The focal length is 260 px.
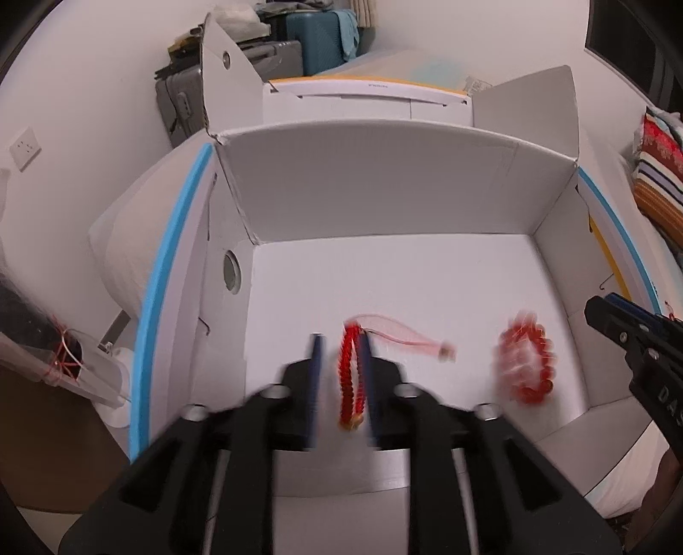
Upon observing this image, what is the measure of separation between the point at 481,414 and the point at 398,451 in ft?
0.402

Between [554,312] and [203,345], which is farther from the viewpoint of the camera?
[554,312]

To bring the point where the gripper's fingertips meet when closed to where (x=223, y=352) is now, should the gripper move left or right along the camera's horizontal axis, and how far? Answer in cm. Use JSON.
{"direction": "left", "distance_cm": 7.5}

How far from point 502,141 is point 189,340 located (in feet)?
0.832

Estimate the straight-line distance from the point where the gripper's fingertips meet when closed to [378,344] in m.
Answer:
0.076

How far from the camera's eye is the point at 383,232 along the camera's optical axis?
0.250m

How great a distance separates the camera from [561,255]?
214 millimetres

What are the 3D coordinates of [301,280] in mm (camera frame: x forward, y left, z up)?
(228, 34, 0)

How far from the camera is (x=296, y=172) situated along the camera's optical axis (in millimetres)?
183

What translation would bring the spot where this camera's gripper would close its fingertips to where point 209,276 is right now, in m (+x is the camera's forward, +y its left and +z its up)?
(0.017, 0.079, 0.038)

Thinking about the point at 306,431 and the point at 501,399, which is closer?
the point at 306,431

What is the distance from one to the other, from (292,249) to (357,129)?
127mm

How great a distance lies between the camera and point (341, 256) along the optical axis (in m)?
0.241

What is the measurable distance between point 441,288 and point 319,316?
11.1 cm

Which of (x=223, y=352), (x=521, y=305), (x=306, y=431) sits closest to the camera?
(x=306, y=431)

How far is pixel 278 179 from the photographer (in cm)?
18.6

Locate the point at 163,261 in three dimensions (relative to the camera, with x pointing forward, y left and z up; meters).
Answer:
(0.097, 0.078, 0.009)

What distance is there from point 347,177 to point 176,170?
29.4cm

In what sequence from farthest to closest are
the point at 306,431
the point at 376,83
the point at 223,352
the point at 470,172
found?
the point at 376,83
the point at 470,172
the point at 223,352
the point at 306,431

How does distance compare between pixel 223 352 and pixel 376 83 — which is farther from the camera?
pixel 376 83

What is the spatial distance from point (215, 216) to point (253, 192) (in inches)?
1.81

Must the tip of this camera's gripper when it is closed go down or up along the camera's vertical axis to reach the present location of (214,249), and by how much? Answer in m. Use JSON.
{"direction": "up", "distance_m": 0.055}

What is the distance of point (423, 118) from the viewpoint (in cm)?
34.5

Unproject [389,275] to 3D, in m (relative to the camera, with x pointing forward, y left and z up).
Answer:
(0.231, -0.045, 0.004)

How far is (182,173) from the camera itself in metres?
0.312

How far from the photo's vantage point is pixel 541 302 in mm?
215

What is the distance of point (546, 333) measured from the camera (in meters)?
0.196
